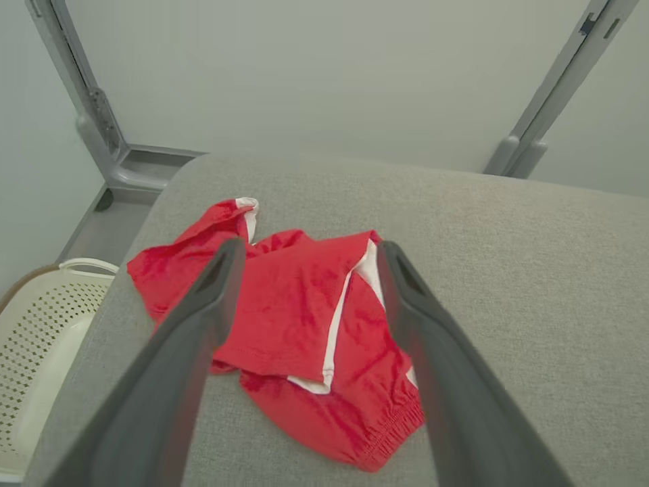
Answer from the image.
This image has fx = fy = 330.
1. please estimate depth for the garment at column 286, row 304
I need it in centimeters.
roughly 27.1 cm
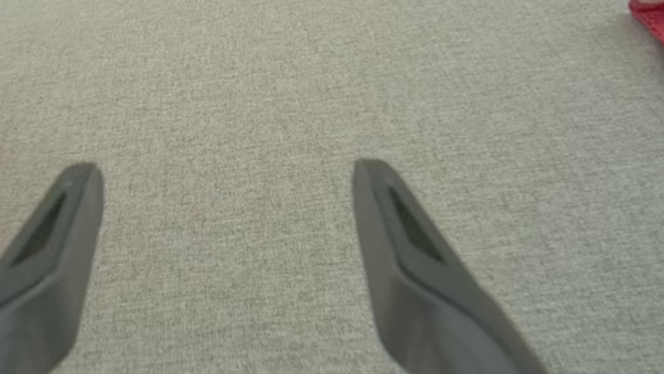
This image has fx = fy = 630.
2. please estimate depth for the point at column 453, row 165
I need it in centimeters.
roughly 25.0 cm
